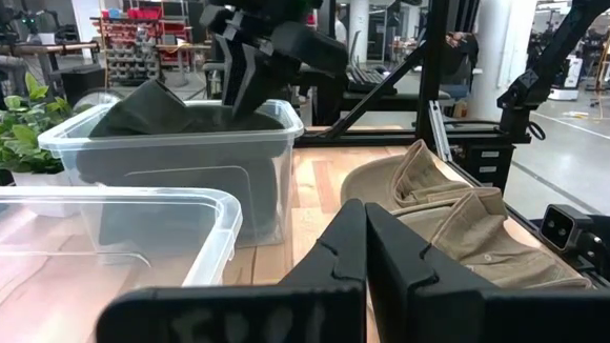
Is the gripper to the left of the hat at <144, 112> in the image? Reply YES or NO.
NO
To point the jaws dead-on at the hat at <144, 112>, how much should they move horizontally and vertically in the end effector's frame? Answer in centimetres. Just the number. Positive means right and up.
[-21.8, -2.3]
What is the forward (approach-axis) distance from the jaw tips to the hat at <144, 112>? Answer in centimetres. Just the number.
26.2
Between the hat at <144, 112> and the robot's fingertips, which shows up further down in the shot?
the robot's fingertips
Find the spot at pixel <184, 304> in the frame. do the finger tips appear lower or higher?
higher
